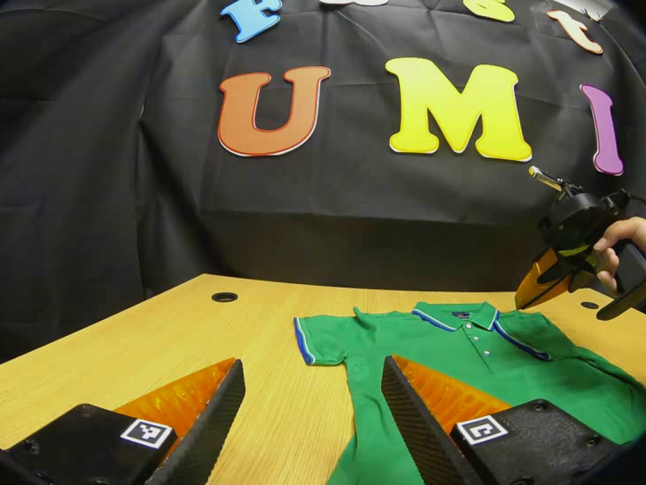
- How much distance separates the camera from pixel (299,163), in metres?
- 0.632 m
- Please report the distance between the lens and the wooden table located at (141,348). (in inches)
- 11.6 in
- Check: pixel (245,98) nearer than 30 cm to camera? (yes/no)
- no
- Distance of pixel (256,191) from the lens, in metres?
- 0.646 m
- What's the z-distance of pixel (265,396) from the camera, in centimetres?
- 23.7 cm
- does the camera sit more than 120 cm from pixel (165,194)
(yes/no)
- no
